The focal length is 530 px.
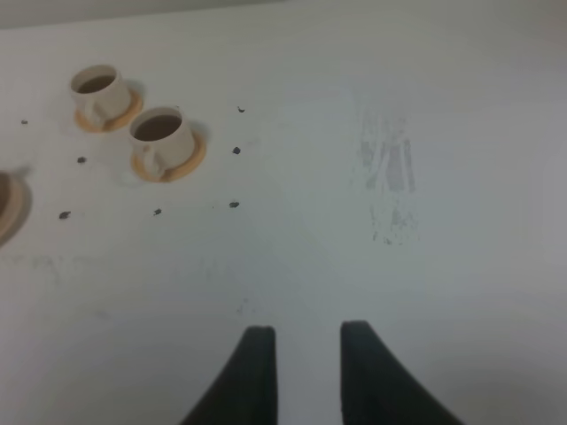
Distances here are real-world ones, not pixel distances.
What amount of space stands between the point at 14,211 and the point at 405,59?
1.421 feet

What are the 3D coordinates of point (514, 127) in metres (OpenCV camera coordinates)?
(0.220, -0.083, 0.510)

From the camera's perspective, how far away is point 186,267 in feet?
1.48

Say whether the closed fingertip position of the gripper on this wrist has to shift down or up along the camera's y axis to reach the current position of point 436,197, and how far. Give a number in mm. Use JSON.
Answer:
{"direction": "up", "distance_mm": 47}

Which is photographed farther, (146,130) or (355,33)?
(355,33)

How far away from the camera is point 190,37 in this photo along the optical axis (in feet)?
2.24

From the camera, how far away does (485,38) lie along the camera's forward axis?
1.986ft

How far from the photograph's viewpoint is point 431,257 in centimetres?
42.9

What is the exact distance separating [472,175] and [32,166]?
434 millimetres

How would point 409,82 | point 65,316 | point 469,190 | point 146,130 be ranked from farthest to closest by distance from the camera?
point 409,82 → point 146,130 → point 469,190 → point 65,316

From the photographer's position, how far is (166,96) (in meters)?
0.61

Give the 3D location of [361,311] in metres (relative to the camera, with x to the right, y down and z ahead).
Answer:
(0.061, 0.072, 0.405)

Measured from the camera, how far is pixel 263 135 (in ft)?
1.79

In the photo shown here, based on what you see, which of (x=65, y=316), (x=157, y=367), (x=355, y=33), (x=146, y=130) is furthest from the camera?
(x=355, y=33)

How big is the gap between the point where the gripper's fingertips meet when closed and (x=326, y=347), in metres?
0.28

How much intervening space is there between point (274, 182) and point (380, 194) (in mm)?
99

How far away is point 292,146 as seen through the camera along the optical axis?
20.92 inches

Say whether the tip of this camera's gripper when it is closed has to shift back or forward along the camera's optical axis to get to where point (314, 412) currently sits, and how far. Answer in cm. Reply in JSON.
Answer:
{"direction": "forward", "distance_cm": 24.1}

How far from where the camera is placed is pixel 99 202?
1.678ft

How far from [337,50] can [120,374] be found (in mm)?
428

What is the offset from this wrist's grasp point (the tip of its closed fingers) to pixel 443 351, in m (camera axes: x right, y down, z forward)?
(0.109, 0.065, 0.257)

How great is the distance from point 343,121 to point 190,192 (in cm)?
17.2

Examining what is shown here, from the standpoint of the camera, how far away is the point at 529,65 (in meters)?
0.56

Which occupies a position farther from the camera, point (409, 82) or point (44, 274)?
point (409, 82)

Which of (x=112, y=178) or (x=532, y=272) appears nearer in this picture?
(x=532, y=272)

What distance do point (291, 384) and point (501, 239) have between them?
0.20 m

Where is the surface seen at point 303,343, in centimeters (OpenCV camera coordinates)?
(1.6, 9.4, 39.3)
